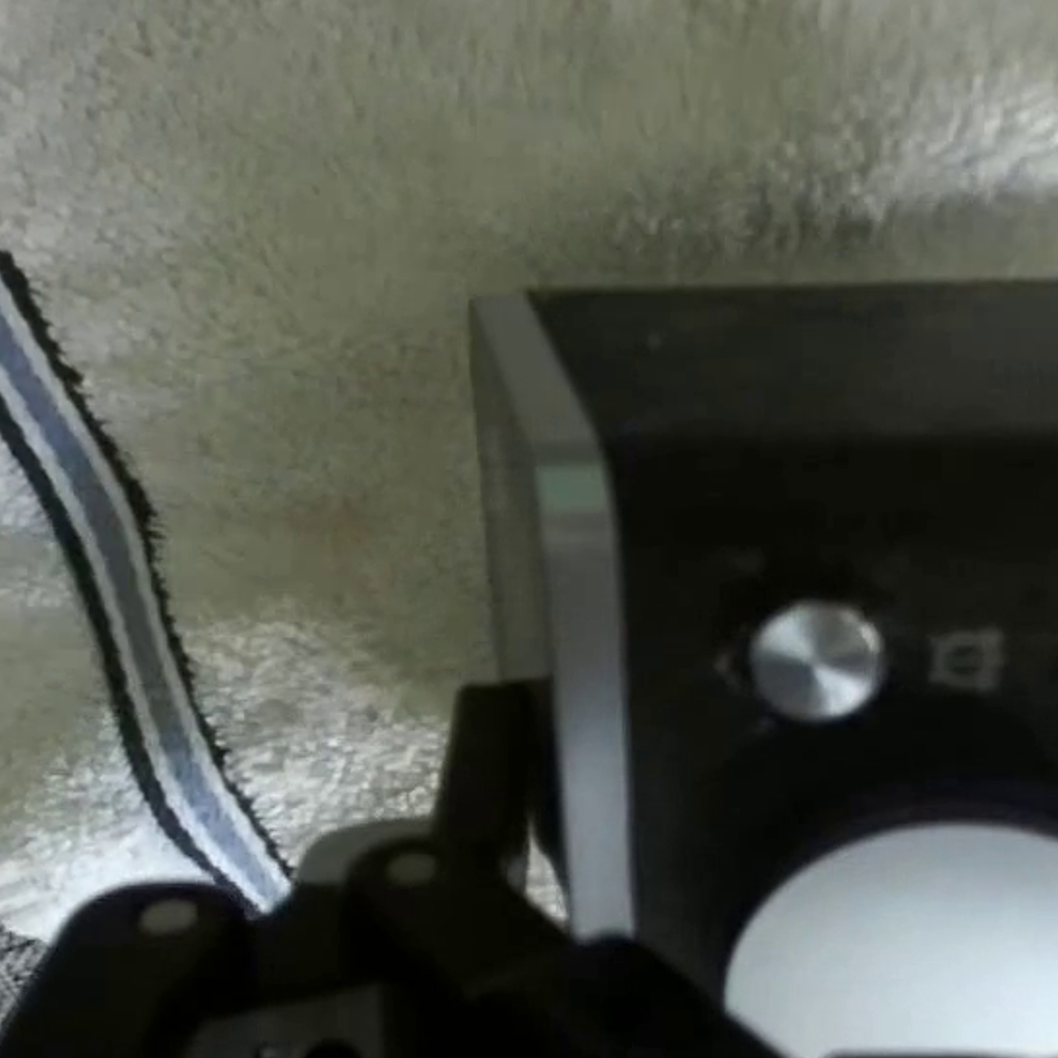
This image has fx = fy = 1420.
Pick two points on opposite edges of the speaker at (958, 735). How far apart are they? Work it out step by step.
Physical span ≈ 7.2 cm
Opposite edges: (958, 283), (958, 1020)
Apparent span = 1020 − 283 = 737 px
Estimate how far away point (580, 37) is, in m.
0.183
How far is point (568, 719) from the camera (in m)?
0.119
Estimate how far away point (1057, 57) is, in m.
0.178
